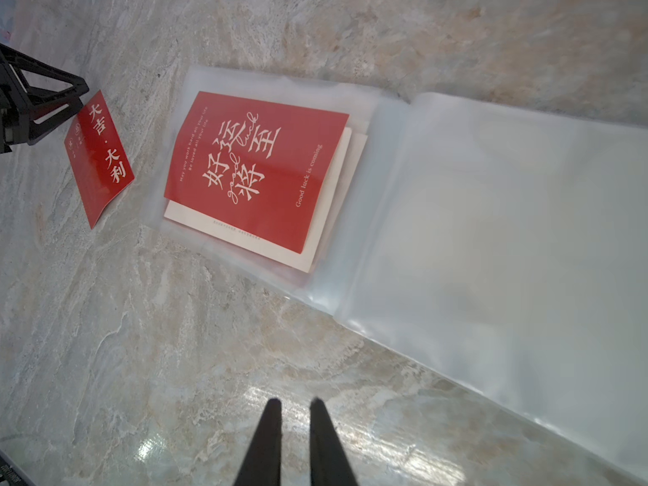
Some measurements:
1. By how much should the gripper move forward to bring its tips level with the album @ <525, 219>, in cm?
About 9.1 cm, forward only.
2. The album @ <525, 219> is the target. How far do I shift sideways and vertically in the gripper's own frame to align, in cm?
It's 12.8 cm right and 3.2 cm up.
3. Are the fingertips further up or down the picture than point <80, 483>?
In the picture, the fingertips appear further up.
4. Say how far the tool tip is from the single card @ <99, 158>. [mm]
It measures 442 mm.
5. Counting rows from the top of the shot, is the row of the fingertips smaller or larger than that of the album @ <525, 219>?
The row number is larger for the fingertips.
